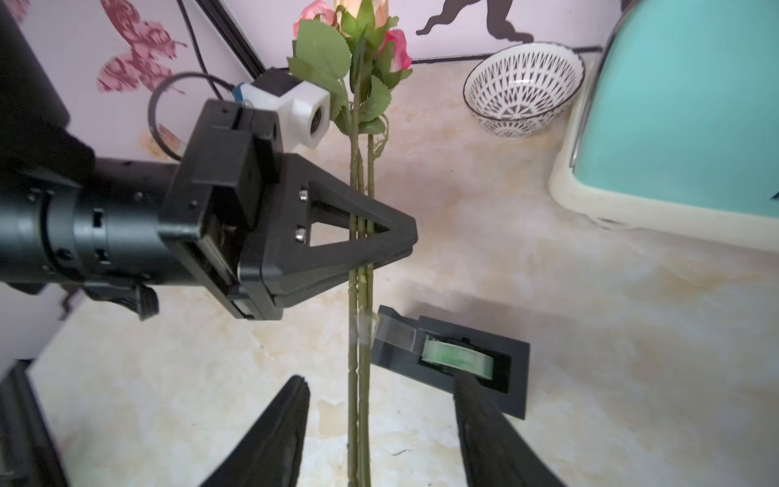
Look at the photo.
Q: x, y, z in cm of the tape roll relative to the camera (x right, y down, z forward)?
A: (5.2, 7.6, 18.0)
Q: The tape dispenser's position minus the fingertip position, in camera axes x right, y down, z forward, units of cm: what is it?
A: (8.6, 3.0, 8.3)
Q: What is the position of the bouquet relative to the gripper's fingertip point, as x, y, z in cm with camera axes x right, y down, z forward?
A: (-0.5, -14.6, 11.3)
